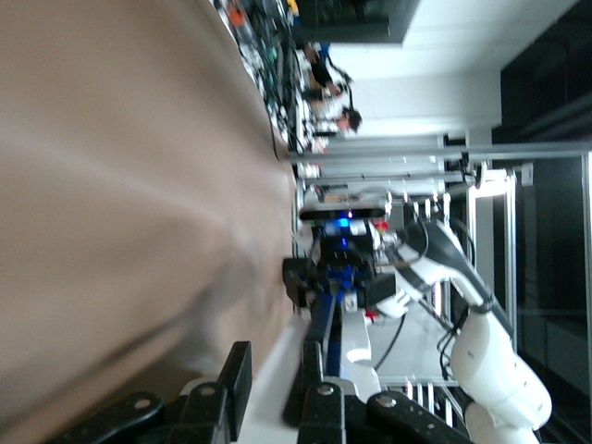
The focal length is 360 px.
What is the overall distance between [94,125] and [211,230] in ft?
0.900

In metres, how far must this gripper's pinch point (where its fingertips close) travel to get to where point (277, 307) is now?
0.927

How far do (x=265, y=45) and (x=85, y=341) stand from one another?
0.776m

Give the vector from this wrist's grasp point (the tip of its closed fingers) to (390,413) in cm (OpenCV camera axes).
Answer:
(3.7, -0.8, -6.2)

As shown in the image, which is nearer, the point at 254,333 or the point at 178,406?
the point at 178,406

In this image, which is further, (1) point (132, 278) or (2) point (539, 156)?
(2) point (539, 156)

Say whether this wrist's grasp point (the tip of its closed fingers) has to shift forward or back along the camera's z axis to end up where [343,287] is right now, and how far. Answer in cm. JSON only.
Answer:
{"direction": "forward", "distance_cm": 14.1}

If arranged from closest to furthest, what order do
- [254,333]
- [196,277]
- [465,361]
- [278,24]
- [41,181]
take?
1. [41,181]
2. [196,277]
3. [465,361]
4. [254,333]
5. [278,24]

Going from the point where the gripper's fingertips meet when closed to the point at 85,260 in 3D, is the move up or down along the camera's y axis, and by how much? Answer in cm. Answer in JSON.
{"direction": "up", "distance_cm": 3.7}

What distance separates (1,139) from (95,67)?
0.349 ft

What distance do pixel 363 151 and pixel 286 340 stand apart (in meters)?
1.291

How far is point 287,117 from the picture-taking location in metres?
1.271

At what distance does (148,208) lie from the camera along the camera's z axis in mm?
350

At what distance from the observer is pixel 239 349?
15.4cm

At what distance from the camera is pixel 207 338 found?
0.507m

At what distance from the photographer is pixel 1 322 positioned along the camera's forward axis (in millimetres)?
193

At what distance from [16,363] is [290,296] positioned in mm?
221

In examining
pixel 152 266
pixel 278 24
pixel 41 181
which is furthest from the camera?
pixel 278 24

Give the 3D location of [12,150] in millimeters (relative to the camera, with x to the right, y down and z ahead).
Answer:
(-161, -43, 200)

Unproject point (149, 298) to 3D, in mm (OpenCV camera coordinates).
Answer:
(-147, 71, 351)

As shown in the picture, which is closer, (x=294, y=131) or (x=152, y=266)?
(x=152, y=266)

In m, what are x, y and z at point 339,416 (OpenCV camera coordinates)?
(0.011, 0.053, 0.099)

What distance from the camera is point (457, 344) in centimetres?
62.5

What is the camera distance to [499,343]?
0.579 meters

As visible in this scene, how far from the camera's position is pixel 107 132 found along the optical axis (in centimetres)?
28.5

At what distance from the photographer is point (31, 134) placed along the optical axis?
213 mm

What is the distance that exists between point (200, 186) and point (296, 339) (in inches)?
12.46
